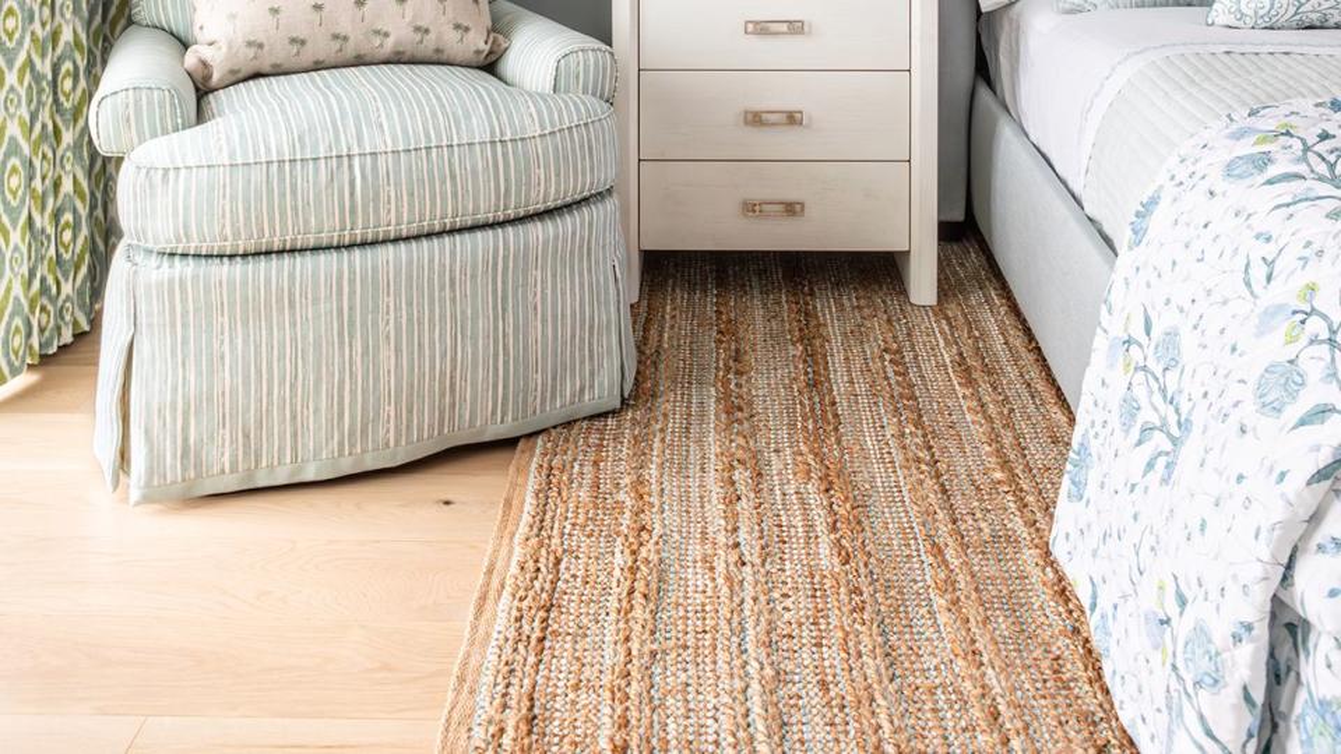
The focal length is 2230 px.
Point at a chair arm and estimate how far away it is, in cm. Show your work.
Pixel: (141, 92)
Endpoints: (113, 155), (168, 34)
Apparent span = sqrt((168 - 113)^2 + (155 - 34)^2) = 133 px
True span: about 19.2 cm
Depth = focal length * true span / apparent span = 2230 * 19.2 / 133 = 321.9 cm
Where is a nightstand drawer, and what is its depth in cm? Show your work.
Pixel: (775, 204)
Endpoints: (641, 204), (907, 207)
Apparent span = sqrt((907 - 641)^2 + (207 - 204)^2) = 266 px
True span: about 48.8 cm
Depth = focal length * true span / apparent span = 2230 * 48.8 / 266 = 409.1 cm
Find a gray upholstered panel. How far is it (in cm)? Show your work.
Pixel: (1038, 240)
Endpoints: (979, 81), (1077, 400)
Apparent span = sqrt((1077 - 979)^2 + (400 - 81)^2) = 334 px
True span: about 54.8 cm
Depth = focal length * true span / apparent span = 2230 * 54.8 / 334 = 365.9 cm
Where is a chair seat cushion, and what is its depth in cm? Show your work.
Pixel: (361, 162)
Endpoints: (122, 187), (612, 133)
Apparent span = sqrt((612 - 122)^2 + (187 - 133)^2) = 493 px
True span: about 71.4 cm
Depth = focal length * true span / apparent span = 2230 * 71.4 / 493 = 323.0 cm
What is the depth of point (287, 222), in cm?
316.0
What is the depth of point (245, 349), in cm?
319.8
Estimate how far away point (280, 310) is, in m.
3.20
